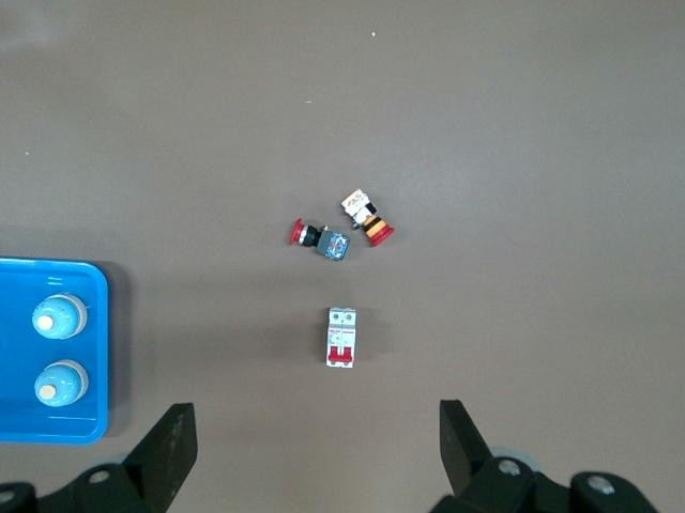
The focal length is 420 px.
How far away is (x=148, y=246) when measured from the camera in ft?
1.945

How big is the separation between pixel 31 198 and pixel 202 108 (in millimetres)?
279

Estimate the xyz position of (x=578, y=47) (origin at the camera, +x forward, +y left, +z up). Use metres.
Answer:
(0.566, -0.323, 0.291)

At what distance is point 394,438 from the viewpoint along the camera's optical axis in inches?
24.24

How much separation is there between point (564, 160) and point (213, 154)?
49.4 centimetres

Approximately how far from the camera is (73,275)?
590 millimetres

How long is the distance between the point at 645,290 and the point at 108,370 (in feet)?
2.579

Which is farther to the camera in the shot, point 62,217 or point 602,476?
point 62,217

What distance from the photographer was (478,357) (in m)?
0.604

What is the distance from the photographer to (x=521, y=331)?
0.601 metres

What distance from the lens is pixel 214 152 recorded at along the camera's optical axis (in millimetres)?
581

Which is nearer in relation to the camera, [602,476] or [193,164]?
[602,476]

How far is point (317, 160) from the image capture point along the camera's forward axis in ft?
1.907

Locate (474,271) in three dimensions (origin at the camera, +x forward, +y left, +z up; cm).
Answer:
(59.4, -18.6, -2.0)

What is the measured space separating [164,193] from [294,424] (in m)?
0.387

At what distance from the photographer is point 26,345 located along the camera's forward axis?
603mm

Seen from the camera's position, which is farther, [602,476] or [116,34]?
[116,34]

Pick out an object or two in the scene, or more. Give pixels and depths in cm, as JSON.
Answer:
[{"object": "white breaker", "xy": [343, 338], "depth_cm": 53.7}]
